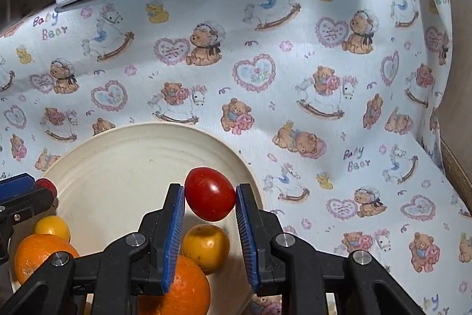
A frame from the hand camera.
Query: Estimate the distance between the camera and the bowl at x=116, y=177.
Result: 0.204 m
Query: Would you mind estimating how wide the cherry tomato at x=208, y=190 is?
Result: 0.027 m
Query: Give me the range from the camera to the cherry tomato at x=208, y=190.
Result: 0.117 m
